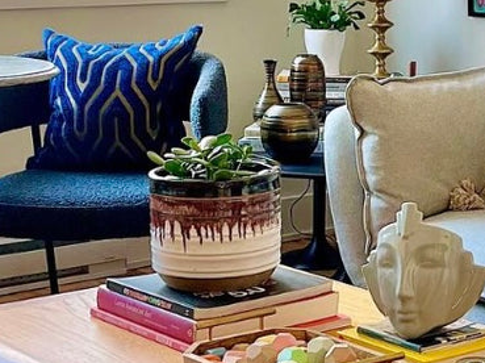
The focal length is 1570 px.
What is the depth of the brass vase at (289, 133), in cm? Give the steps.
Opposite edges: (259, 131), (320, 131)
True size ≈ 16.0 cm
Size in the image = 320 - 259 = 61 px
Distance from the camera = focal length · true size / size in the image = 1570 · 16.0 / 61 = 411.8 cm
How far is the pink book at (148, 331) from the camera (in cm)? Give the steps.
Opposite edges: (90, 312), (188, 348)
True size ≈ 16.6 cm
Size in the image = √((188 - 90)² + (348 - 312)²) = 104 px
Distance from the camera = focal length · true size / size in the image = 1570 · 16.6 / 104 = 250.6 cm
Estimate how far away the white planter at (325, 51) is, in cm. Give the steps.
Opposite edges: (328, 29), (328, 76)
True size ≈ 14.4 cm
Size in the image = 76 - 29 = 47 px
Distance from the camera = focal length · true size / size in the image = 1570 · 14.4 / 47 = 481.0 cm
